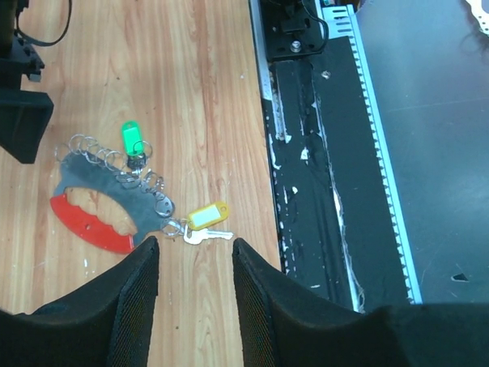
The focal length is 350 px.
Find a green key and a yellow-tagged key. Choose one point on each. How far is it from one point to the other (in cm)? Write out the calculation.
Green key: pixel (132, 138), depth ≈ 41.7 cm
Yellow-tagged key: pixel (204, 218), depth ≈ 38.5 cm
Difference in the image plane ≈ 12.6 cm
Depth difference = 41.7 − 38.5 = 3.2 cm
Total distance = √(difference in the image plane² + depth difference²) = √(12.6² + 3.2²) = 13.0 cm
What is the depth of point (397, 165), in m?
0.383
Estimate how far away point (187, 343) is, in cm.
35.4
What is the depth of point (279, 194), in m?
0.387
